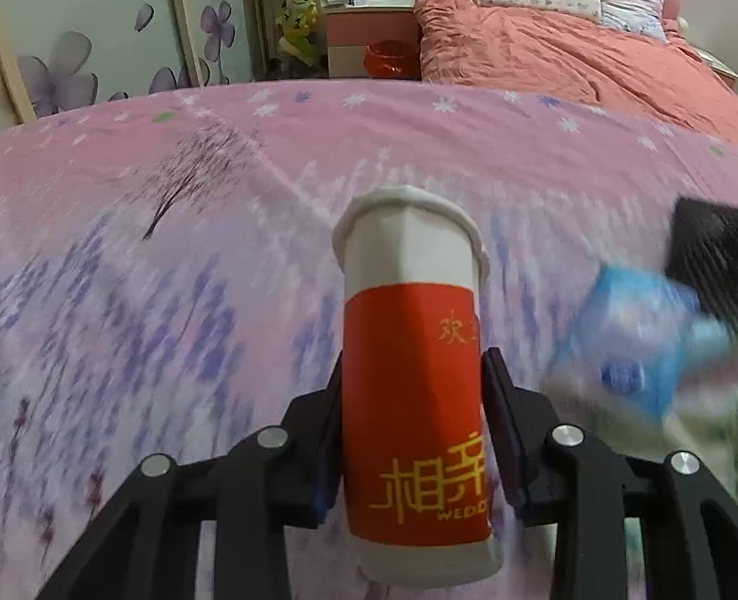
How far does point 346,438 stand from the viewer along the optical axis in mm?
86

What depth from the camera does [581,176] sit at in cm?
24.2

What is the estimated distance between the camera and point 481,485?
0.260 ft

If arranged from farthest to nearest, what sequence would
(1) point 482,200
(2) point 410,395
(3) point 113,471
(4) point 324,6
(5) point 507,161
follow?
(4) point 324,6 → (5) point 507,161 → (1) point 482,200 → (3) point 113,471 → (2) point 410,395

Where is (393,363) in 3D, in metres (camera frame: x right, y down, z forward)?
(0.005, 0.014, 0.085)

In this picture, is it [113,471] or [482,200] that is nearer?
[113,471]

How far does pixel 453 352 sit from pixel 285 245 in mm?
145

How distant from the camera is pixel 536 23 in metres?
1.206

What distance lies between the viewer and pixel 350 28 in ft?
4.903

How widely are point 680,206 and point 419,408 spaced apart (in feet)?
0.792

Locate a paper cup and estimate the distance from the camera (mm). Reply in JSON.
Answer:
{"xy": [415, 382], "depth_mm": 83}

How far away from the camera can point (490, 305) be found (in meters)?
0.184

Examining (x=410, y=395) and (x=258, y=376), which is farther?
(x=258, y=376)

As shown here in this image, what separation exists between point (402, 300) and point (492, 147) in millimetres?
216

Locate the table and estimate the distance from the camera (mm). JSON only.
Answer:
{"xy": [99, 298], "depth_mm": 195}

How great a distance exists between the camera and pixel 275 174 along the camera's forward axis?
0.818ft

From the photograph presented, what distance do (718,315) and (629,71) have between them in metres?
1.373

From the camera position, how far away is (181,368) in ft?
0.560

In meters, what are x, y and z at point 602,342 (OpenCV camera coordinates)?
(0.094, 0.019, 0.142)
